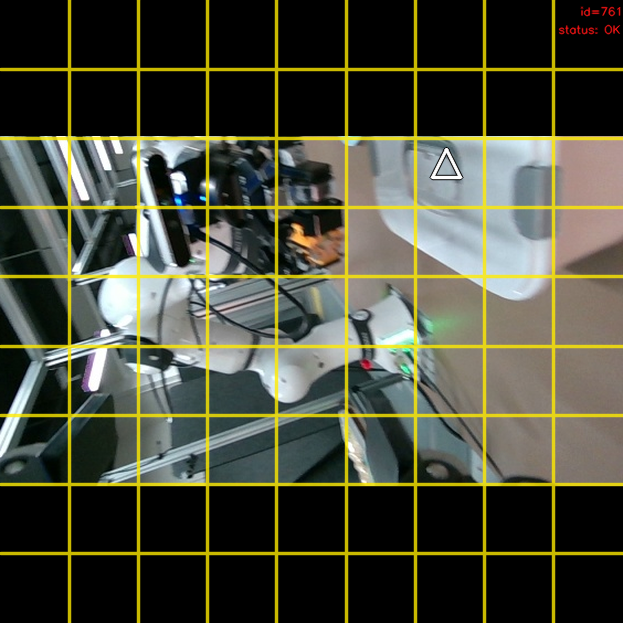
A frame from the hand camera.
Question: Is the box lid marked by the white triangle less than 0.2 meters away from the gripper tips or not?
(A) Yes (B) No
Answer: (B)

